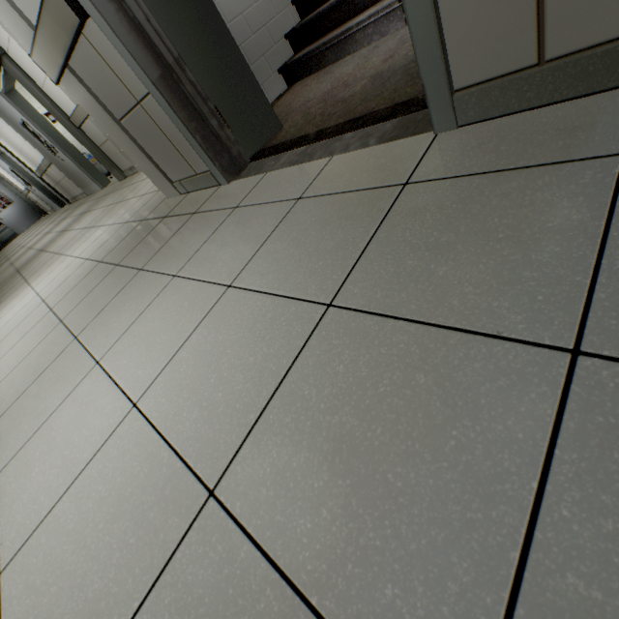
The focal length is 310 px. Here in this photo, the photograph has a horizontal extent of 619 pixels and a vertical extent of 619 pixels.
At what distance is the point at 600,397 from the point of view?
426 mm

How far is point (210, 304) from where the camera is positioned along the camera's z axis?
1152mm

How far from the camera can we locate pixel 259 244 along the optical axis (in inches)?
49.5

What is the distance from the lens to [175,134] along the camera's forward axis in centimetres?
196

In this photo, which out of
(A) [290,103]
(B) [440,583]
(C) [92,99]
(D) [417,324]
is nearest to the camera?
(B) [440,583]

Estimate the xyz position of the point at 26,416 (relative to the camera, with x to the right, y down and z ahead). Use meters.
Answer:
(-1.24, 0.47, 1.36)

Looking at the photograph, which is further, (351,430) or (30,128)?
(30,128)

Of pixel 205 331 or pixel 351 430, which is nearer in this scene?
pixel 351 430

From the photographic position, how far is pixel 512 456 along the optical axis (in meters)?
0.43

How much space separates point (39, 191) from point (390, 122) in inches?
559

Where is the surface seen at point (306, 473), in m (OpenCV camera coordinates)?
(-0.01, 0.30, 0.57)

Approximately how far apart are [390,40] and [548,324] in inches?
105

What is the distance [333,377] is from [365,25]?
2982 millimetres

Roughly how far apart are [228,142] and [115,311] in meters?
1.24

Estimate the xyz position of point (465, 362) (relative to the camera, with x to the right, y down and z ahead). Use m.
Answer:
(0.28, 0.09, 0.55)

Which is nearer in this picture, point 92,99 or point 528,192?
point 528,192

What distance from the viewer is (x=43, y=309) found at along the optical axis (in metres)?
2.53

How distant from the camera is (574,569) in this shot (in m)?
0.35

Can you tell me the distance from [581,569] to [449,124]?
1.16 meters

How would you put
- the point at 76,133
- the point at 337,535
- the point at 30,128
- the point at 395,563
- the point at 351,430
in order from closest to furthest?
the point at 395,563, the point at 337,535, the point at 351,430, the point at 76,133, the point at 30,128

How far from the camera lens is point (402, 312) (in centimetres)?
68

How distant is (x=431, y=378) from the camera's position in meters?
0.56

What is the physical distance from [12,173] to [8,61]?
8.81m
